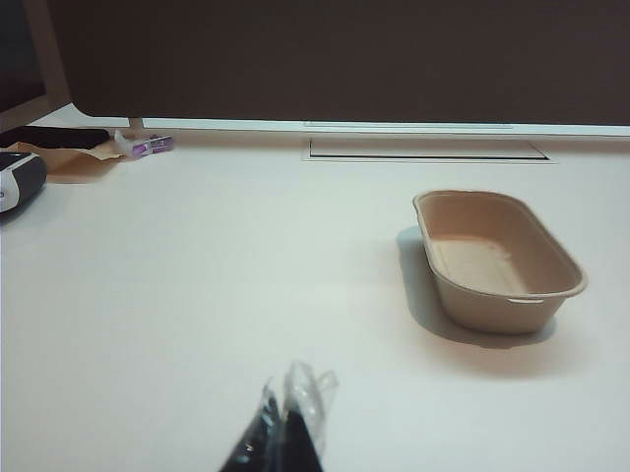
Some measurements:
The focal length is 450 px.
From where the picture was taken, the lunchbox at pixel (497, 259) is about 44 cm away.
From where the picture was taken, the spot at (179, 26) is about 73 cm away.
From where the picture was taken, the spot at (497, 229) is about 47 cm away.
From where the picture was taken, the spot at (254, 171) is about 65 cm away.
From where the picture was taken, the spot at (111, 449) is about 26 cm away.
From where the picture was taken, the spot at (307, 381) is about 31 cm away.
